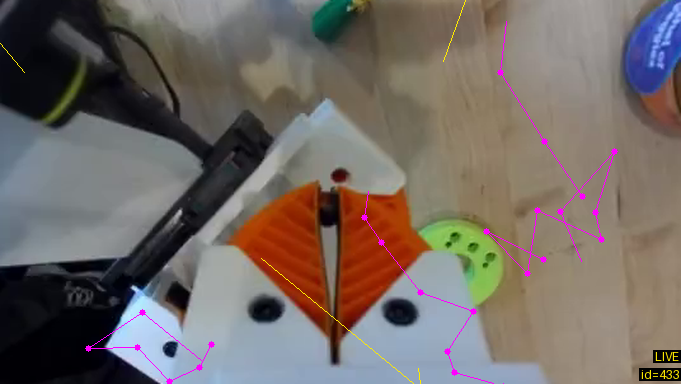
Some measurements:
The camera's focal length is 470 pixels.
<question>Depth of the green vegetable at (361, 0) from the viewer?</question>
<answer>Close to 34 centimetres.</answer>
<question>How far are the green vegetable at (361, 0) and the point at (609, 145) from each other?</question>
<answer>Estimated: 25 centimetres.</answer>
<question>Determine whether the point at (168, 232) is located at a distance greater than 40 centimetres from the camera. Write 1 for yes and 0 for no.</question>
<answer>0</answer>
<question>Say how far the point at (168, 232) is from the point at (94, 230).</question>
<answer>About 4 centimetres, straight-line.</answer>
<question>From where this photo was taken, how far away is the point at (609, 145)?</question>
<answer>Looks like 41 centimetres.</answer>
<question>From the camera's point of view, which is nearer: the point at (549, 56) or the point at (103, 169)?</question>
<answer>That's the point at (103, 169).</answer>
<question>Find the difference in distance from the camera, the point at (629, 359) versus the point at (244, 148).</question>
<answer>The point at (629, 359) is farther by 27 centimetres.</answer>
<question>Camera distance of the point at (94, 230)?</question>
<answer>Somewhere near 17 centimetres.</answer>
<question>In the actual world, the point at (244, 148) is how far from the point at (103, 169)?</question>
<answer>Around 7 centimetres.</answer>
